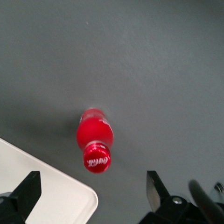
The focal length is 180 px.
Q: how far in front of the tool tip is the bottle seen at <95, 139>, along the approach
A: Approx. 0.042 meters.
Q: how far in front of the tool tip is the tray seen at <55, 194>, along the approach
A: Approx. 0.187 meters.
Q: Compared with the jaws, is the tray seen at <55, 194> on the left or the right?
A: From what I can see, left.
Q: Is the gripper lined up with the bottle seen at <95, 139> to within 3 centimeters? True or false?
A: True
